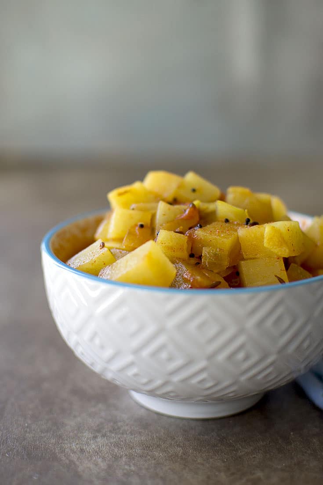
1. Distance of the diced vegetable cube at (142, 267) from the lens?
Roughly 13.5 in
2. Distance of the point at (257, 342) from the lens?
Roughly 13.3 in
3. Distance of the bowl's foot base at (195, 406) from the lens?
Roughly 14.9 in
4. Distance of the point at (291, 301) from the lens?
Roughly 13.3 in
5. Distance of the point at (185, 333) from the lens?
Roughly 13.2 in
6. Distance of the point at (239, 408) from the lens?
Roughly 15.2 in
